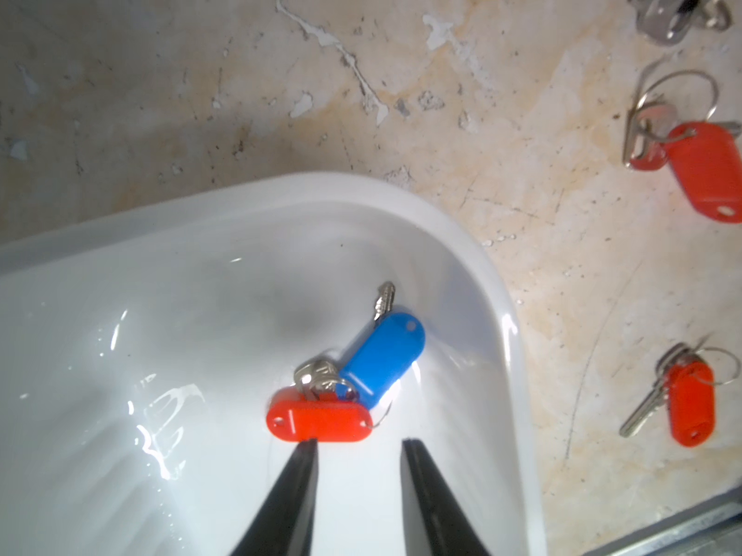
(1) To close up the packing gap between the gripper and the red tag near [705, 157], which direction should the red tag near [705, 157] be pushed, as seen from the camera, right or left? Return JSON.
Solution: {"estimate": "left"}
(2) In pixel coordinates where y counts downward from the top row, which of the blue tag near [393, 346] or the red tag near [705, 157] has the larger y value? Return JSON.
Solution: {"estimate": "the blue tag"}
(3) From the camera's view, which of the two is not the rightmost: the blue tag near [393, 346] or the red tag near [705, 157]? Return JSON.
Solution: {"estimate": "the blue tag"}
